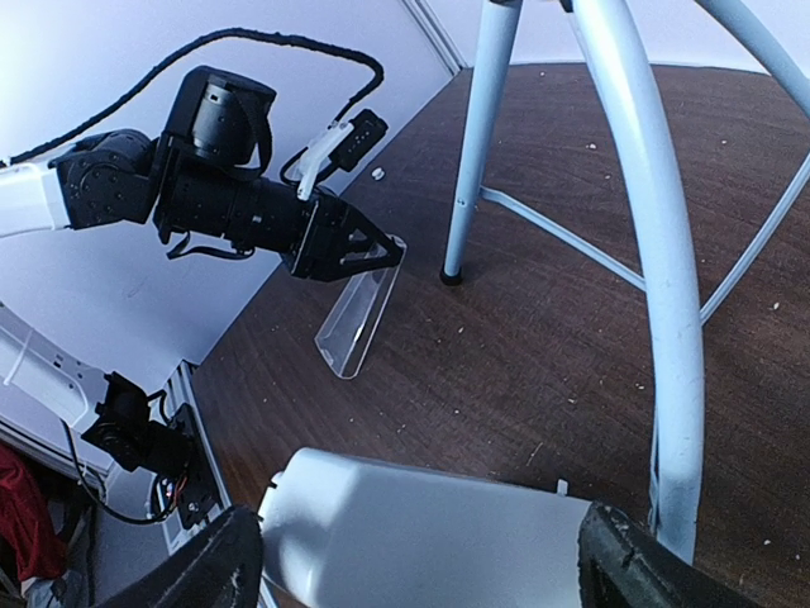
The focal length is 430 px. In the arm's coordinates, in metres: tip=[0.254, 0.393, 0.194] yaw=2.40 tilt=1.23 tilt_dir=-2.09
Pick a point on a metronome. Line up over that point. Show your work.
Metronome: pixel (418, 532)
Spot straight below the gripper: (431, 535)
Gap right in the image ≈ -0.002 m
Gap up in the image ≈ 0.001 m
Image right, in the arm's axes = (cos(yaw), sin(yaw)) = (cos(2.40), sin(2.40)) = (-0.737, 0.675)
Image up, in the arm's axes = (-sin(yaw), cos(yaw)) = (-0.675, -0.737)
Move = gap right · image right + gap up · image up = -0.002 · (-0.737, 0.675) + 0.001 · (-0.675, -0.737) = (0.001, -0.002) m
Goal = tip + move = (0.254, 0.393) + (0.001, -0.002) = (0.255, 0.391) m
Length of the move = √(0.001² + (-0.002)²) = 0.002 m
Already lined up (within 0.02 m)? 0.002 < 0.02, so yes
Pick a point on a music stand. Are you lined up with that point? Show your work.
Music stand: pixel (658, 253)
Spot straight below the gripper: (431, 535)
Gap right in the image ≈ 0.073 m
Gap up in the image ≈ 0.042 m
Image right, in the arm's axes = (cos(yaw), sin(yaw)) = (cos(2.40), sin(2.40)) = (-0.737, 0.675)
Image up, in the arm's axes = (-sin(yaw), cos(yaw)) = (-0.675, -0.737)
Move = gap right · image right + gap up · image up = 0.073 · (-0.737, 0.675) + 0.042 · (-0.675, -0.737) = (-0.082, 0.018) m
Goal = tip + move = (0.254, 0.393) + (-0.082, 0.018) = (0.172, 0.411) m
Length of the move = √((-0.082)² + 0.018²) = 0.084 m
Lined up (within 0.02 m)? 0.084 ≥ 0.02, so no
